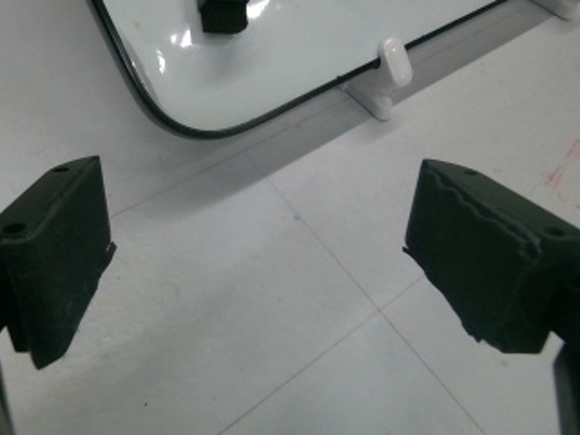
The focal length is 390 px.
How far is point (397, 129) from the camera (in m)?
0.200
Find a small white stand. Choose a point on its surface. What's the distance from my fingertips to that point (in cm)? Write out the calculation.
Where the fingertips would meet: pixel (253, 200), depth ≈ 10.8 cm
Small white stand: pixel (370, 87), depth ≈ 19.4 cm
Ahead = object depth - fingertip depth = 19.4 - 10.8 = 8.6 cm
Right of the fingertips ≈ 6.2 cm
Down from the fingertips ≈ -6.0 cm
Straight-line distance = sqrt(ahead^2 + right^2 + down^2) = sqrt(8.6^2 + 6.2^2 + (-6.0)^2) = 12.2 cm
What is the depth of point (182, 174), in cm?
17.8
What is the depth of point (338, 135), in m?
0.196
